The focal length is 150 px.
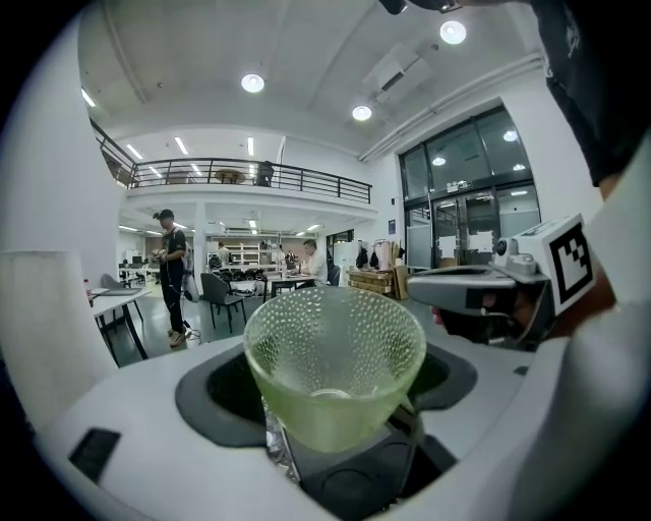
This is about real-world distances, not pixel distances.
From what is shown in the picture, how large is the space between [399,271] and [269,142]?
6.112 metres

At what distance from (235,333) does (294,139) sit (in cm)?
531.8

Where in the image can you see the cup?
(333, 357)

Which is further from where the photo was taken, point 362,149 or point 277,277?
point 362,149

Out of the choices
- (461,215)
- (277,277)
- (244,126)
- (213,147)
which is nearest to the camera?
(277,277)

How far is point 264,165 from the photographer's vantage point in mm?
3668

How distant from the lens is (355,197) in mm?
4922

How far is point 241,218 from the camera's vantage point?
4724 millimetres

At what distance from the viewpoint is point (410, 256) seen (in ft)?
14.111

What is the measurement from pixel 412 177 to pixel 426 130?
1.433 meters

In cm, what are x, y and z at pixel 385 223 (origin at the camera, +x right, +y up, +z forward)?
(182.4, 118.6, 473.0)

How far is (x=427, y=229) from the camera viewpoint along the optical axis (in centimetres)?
371.7

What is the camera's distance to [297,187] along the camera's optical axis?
419.8 cm

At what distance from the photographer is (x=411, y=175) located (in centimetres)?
405.6

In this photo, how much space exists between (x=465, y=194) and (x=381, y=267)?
2.949 meters

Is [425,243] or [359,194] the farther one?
[359,194]

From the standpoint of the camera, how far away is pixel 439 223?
11.010 ft

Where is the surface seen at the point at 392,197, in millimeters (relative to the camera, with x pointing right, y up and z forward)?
(1976, 1935, 4390)
